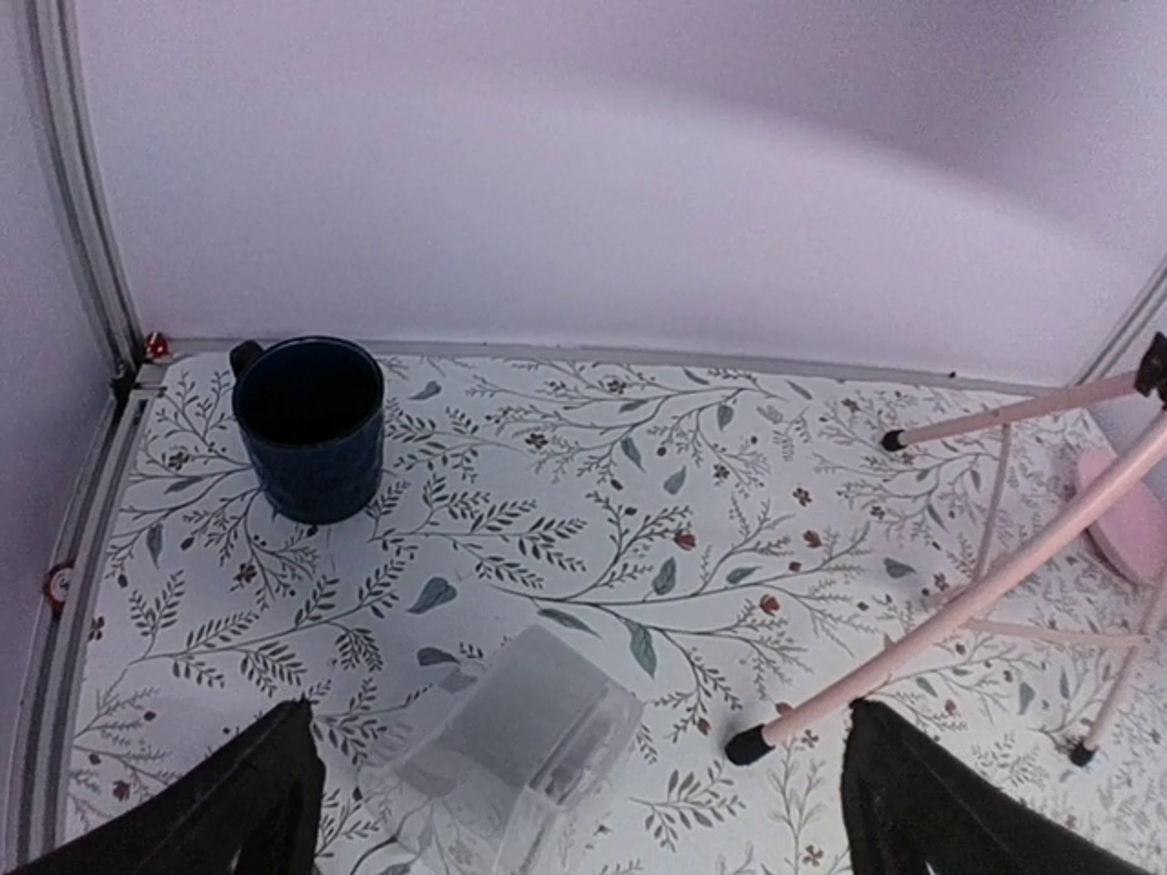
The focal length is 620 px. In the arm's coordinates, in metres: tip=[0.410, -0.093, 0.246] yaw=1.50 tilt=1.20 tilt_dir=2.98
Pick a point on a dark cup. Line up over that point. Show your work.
Dark cup: pixel (310, 392)
Spot straight below the gripper: (535, 788)
Gap right in the image ≈ -0.134 m
Gap up in the image ≈ 0.243 m
Image right, in the arm's axes = (cos(yaw), sin(yaw)) = (cos(1.50), sin(1.50)) = (0.071, 0.997)
Image up, in the arm's axes = (-sin(yaw), cos(yaw)) = (-0.997, 0.071)
Move = gap right × image right + gap up × image up = -0.134 × (0.071, 0.997) + 0.243 × (-0.997, 0.071) = (-0.252, -0.116) m
Goal = tip + move = (0.410, -0.093) + (-0.252, -0.116) = (0.158, -0.209) m
Length of the move = √((-0.252)² + (-0.116)²) = 0.277 m
Lined up to begin with (within 0.02 m)? 0.277 ≥ 0.02, so no
